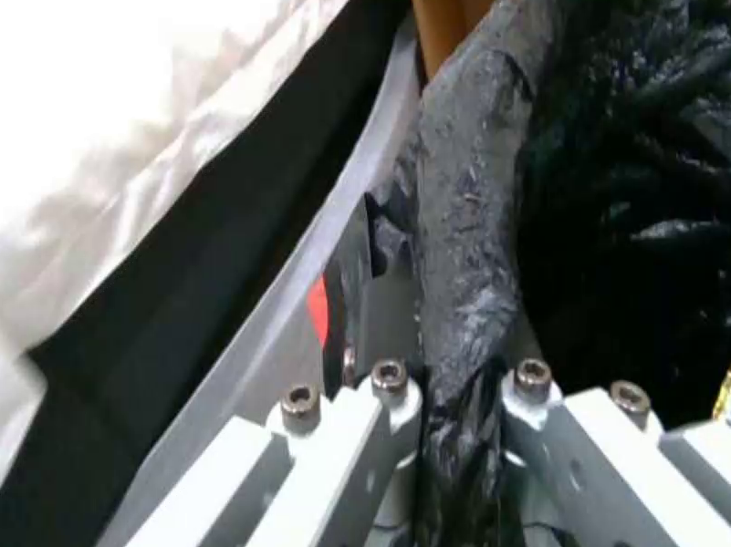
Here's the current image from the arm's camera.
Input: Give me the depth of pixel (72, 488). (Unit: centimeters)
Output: 34.6cm
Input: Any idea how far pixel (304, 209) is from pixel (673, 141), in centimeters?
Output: 43.8cm
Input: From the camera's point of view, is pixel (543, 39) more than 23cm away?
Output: no
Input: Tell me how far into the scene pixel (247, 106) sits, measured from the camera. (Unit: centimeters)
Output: 46.0cm
